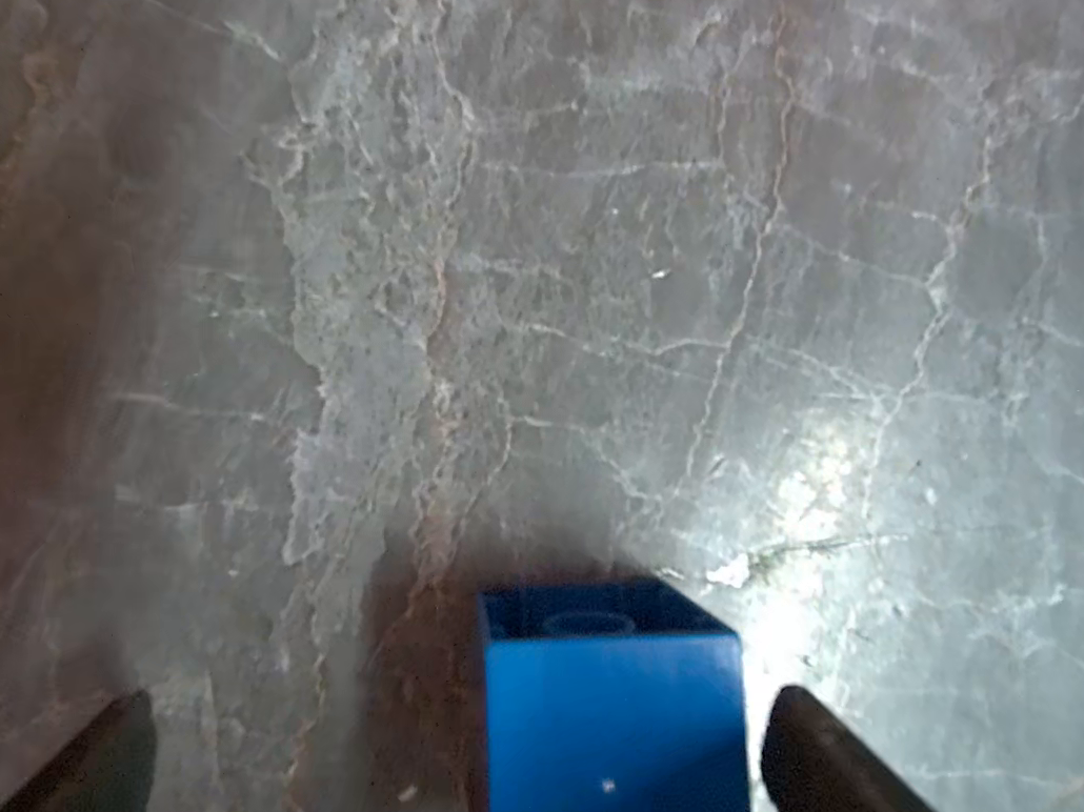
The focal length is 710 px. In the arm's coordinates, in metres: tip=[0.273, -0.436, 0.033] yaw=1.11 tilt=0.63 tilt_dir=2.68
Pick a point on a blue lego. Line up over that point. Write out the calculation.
Blue lego: pixel (618, 718)
Where the gripper would land: (454, 685)
Offset right in the image ≈ 0.018 m
Offset up in the image ≈ 0.007 m, ignoring height (the point only appears below the landing spot because of the viewpoint)
Image right, in the arm's axes = (cos(yaw), sin(yaw)) = (cos(1.11), sin(1.11)) = (0.445, 0.896)
Image up, in the arm's axes = (-sin(yaw), cos(yaw)) = (-0.896, 0.445)
Move = offset right · image right + offset up · image up = 0.018 · (0.445, 0.896) + 0.007 · (-0.896, 0.445) = (0.002, 0.019) m
New position = tip + move = (0.273, -0.436) + (0.002, 0.019) = (0.275, -0.417) m
Length of the move = √(0.002² + 0.019²) = 0.019 m
Lined up already (within 0.02 m)? 0.019 < 0.02, so yes
